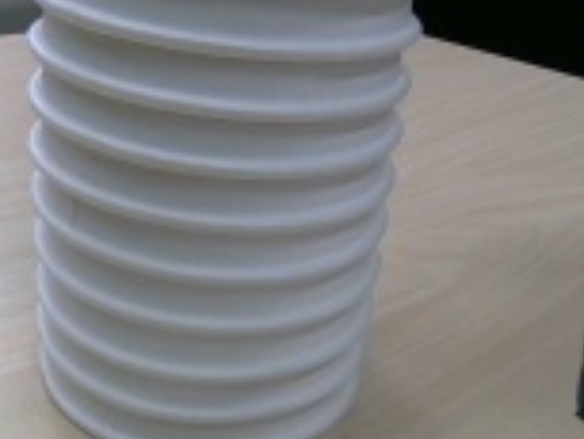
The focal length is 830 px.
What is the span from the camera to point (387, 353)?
24.4cm

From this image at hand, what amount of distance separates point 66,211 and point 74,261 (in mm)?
12

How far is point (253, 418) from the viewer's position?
18.8 centimetres

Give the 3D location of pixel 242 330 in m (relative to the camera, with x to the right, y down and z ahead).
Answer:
(-0.011, 0.023, 0.175)

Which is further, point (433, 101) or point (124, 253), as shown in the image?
point (433, 101)

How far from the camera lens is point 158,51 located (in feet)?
0.51

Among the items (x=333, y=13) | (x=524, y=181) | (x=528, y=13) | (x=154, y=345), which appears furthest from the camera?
(x=528, y=13)

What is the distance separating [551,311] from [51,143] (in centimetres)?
17.9

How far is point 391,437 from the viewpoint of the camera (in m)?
0.21

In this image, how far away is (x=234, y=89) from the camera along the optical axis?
156mm

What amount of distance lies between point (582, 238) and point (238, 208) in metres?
0.21

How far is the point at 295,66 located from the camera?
15.6cm

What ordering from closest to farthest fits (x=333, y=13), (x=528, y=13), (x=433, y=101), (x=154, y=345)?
(x=333, y=13), (x=154, y=345), (x=433, y=101), (x=528, y=13)

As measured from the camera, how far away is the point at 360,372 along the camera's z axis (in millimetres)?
216

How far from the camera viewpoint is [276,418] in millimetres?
191

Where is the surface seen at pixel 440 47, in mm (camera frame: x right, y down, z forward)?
(110, -130, 649)

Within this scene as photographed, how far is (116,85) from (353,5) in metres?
0.05

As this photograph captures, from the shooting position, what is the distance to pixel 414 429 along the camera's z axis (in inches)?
8.42

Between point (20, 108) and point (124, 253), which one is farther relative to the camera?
point (20, 108)

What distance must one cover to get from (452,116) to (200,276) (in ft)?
1.10

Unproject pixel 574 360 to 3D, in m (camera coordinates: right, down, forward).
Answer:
(0.082, 0.042, 0.255)

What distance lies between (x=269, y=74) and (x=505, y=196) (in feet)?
0.78

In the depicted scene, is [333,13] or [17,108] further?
[17,108]
